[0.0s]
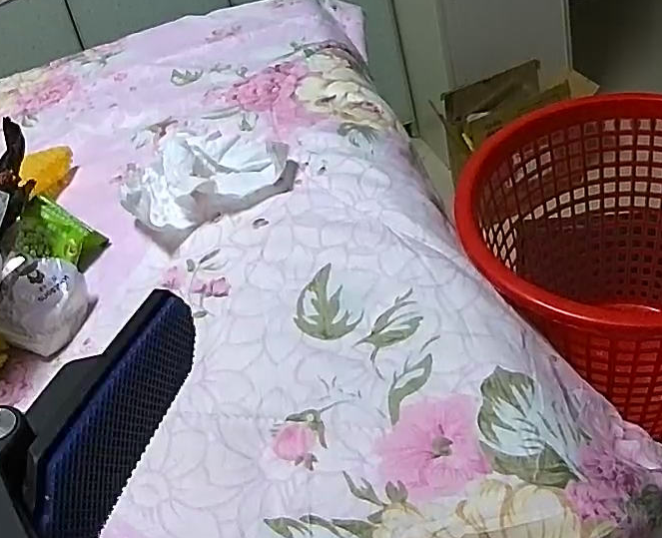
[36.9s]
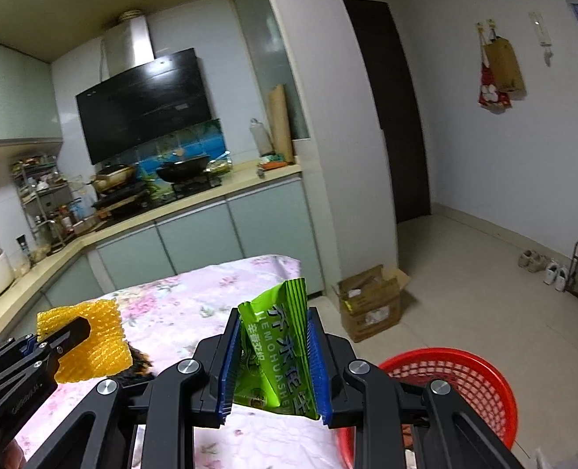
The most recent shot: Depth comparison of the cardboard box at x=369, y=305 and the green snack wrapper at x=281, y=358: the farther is the cardboard box.
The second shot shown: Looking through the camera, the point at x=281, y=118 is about 122.7 centimeters away.
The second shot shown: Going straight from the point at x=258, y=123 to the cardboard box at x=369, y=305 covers 128.1 centimeters.
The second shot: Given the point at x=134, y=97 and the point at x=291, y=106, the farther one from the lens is the point at x=134, y=97.
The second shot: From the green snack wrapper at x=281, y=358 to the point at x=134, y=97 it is 178.2 centimeters.
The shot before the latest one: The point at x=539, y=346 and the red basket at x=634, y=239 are 22.6 centimeters apart.
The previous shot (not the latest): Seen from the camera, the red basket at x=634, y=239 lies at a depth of 42.5 centimeters.
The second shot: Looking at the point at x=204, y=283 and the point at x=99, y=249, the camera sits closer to the point at x=204, y=283.
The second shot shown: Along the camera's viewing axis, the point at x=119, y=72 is 126.8 centimeters out.
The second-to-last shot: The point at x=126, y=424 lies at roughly 9.4 centimeters from the camera.
